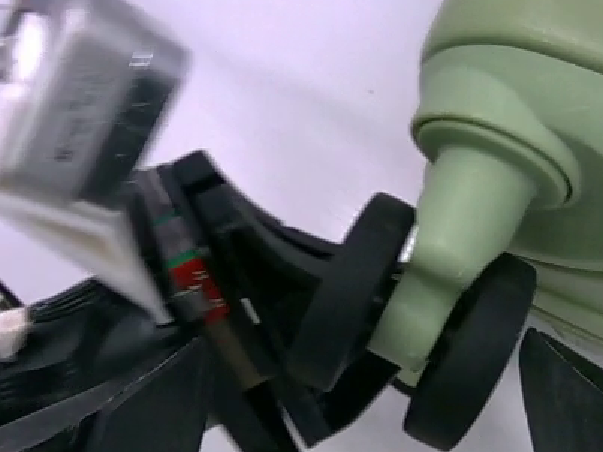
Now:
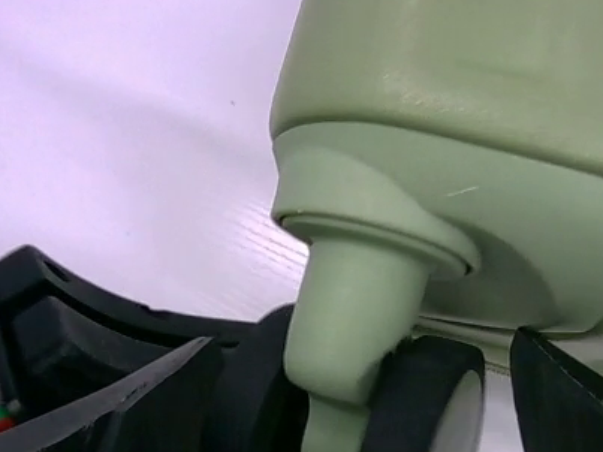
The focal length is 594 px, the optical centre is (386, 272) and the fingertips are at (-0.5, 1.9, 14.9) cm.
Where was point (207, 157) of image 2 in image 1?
[340, 137]
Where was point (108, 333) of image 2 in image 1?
[260, 224]
